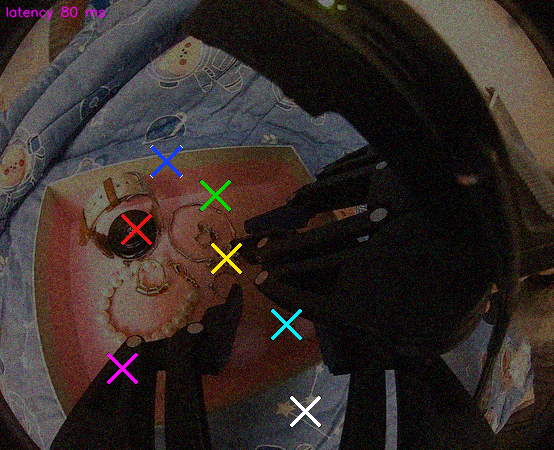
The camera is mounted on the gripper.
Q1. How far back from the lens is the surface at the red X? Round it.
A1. 12 centimetres

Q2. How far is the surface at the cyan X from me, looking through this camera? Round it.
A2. 14 centimetres

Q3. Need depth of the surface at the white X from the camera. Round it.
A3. 11 centimetres

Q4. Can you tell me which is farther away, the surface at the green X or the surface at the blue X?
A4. The surface at the green X

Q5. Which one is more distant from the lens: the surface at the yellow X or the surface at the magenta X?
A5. The surface at the yellow X

